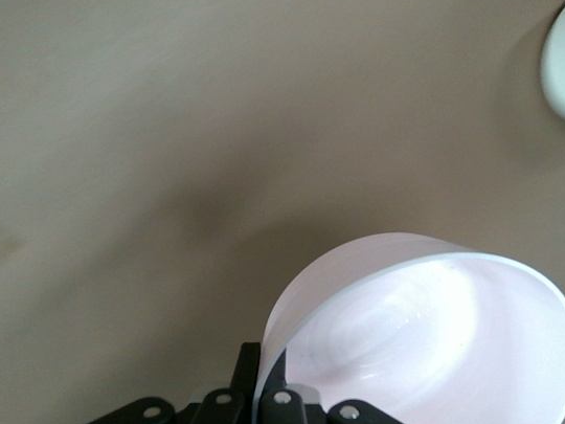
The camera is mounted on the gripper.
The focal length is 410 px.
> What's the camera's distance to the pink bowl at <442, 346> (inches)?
7.4
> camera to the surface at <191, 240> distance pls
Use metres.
0.267
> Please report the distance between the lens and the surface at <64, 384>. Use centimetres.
26.8
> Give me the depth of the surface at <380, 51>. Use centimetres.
26.6
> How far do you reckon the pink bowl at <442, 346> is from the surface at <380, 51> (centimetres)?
18.6
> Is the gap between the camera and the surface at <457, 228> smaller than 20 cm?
No.
